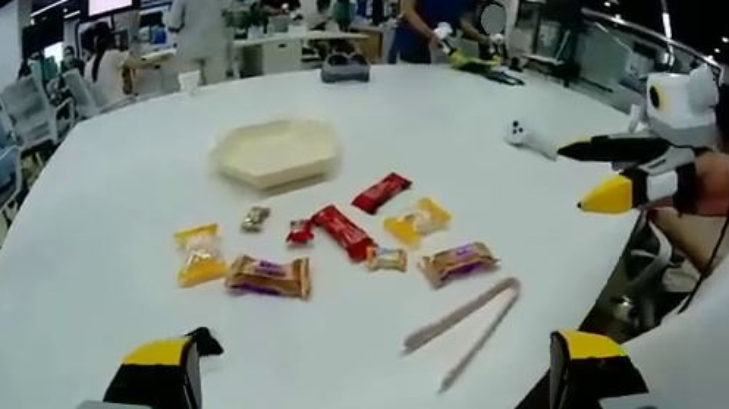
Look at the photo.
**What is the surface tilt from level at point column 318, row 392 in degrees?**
0

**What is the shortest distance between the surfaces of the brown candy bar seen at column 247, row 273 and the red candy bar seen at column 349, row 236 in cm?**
4.5

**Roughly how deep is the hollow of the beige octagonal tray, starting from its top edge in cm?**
2.6

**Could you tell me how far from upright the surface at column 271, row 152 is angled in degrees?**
88

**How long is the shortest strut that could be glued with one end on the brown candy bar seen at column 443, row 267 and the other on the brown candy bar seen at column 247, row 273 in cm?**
11.3

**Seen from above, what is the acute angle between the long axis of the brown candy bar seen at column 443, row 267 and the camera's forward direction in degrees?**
66

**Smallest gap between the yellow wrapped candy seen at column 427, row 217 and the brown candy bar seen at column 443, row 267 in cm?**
3.1

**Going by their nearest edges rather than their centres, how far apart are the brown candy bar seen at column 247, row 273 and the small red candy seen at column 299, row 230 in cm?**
3.7

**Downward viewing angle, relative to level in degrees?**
35

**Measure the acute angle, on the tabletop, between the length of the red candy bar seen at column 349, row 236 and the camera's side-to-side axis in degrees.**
48

